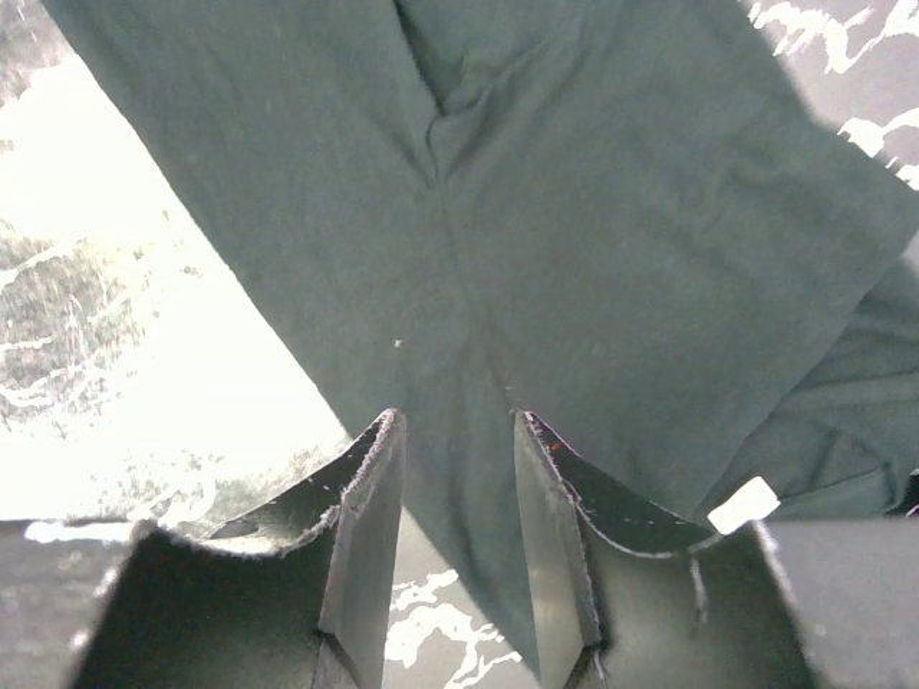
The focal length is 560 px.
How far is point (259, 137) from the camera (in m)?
0.25
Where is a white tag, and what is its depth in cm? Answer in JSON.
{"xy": [754, 501], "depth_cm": 29.5}
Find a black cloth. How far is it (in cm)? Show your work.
Position in the image: (592, 211)
Endpoints: (308, 372), (759, 38)
Size in pixels = sqrt((759 - 308)^2 + (372 - 38)^2) = 561 px
Real size ≈ 25.7 cm
Distance = focal length * real size / size in pixels = 560 * 25.7 / 561 = 25.7 cm
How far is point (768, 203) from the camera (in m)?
0.27
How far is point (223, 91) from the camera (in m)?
0.24
